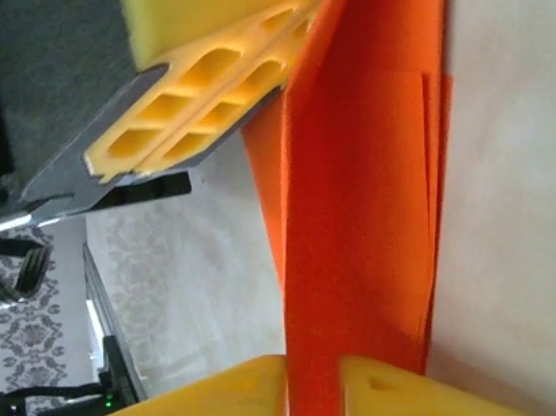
What's the lateral misalignment of the paper @ (356, 188) relative to the jaws in centimeters? Use signs: + is right. +0.8
Along the approach direction, how far must the gripper still advance to reach the paper @ (356, 188) in centimeters? 1.6
